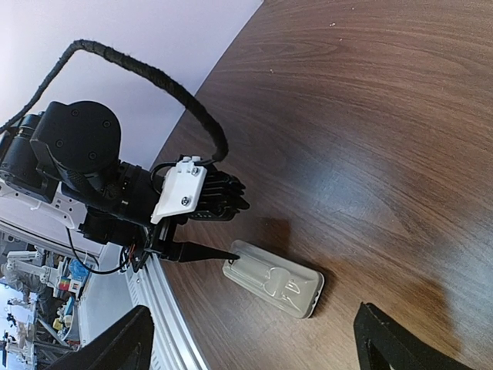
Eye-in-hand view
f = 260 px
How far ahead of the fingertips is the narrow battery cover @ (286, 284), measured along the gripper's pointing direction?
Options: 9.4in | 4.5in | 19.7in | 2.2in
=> 4.5in
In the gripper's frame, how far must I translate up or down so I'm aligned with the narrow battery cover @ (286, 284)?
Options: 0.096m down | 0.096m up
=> 0.096m down
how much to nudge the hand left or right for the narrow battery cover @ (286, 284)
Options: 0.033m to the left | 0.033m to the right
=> 0.033m to the right
